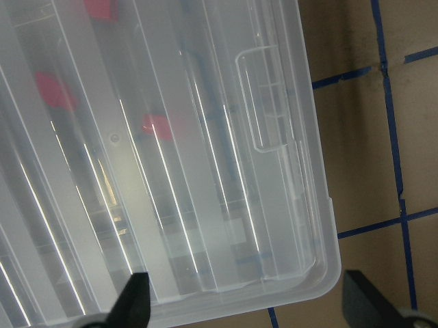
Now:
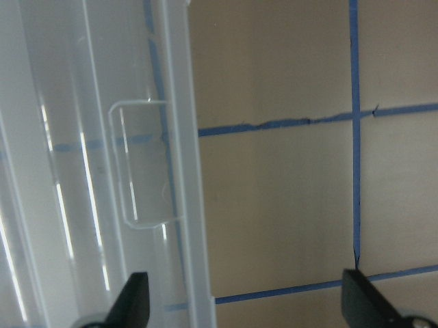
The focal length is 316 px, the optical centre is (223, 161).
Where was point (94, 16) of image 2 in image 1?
out of view
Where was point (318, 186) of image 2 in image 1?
out of view
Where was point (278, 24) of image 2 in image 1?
out of view
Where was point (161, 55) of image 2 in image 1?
out of view
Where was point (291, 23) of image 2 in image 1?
out of view
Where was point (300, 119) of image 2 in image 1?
out of view
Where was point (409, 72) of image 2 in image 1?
out of view
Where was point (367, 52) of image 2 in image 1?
out of view
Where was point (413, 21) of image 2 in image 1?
out of view
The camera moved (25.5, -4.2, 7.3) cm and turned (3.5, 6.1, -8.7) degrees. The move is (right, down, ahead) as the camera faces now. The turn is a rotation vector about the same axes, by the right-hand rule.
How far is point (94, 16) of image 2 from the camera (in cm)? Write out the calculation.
In image 1: out of view, so can't triangulate
Depth ≈ 35.0 cm
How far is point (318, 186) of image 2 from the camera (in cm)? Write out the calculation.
In image 1: out of view, so can't triangulate
Depth ≈ 41.6 cm
